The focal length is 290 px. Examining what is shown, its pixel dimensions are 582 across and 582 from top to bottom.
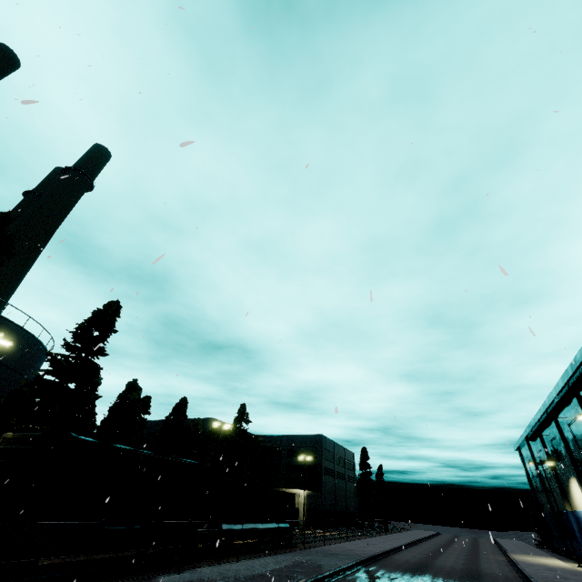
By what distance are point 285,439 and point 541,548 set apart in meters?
50.3

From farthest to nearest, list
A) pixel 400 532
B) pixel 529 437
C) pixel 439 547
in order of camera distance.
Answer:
pixel 400 532 > pixel 529 437 > pixel 439 547

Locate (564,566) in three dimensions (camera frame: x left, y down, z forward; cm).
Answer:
(-2829, 2848, 3012)

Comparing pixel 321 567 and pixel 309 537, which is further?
pixel 309 537

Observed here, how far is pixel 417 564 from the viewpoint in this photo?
25.4 metres

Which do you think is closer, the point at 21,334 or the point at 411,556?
the point at 21,334

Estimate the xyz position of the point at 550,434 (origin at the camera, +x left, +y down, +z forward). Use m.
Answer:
(-35.49, 19.58, 39.78)

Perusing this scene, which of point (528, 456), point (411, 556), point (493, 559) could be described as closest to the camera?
point (411, 556)

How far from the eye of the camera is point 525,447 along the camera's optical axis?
5462cm

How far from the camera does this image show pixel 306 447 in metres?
60.4

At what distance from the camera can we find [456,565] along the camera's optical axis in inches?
1052

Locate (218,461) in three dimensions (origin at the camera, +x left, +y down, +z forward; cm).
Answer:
(978, 2307, 3938)

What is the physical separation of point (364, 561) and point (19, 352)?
33211 mm

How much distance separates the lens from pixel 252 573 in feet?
52.2

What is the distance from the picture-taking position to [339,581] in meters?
17.1

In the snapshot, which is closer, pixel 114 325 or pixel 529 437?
pixel 114 325

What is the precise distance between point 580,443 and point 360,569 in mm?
28839

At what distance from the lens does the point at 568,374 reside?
2827cm

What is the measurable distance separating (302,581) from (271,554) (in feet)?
34.8

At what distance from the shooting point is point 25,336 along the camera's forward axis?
985 inches

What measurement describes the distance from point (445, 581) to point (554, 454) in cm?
3316

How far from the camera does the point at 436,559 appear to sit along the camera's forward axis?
29016 millimetres

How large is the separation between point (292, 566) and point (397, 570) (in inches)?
362
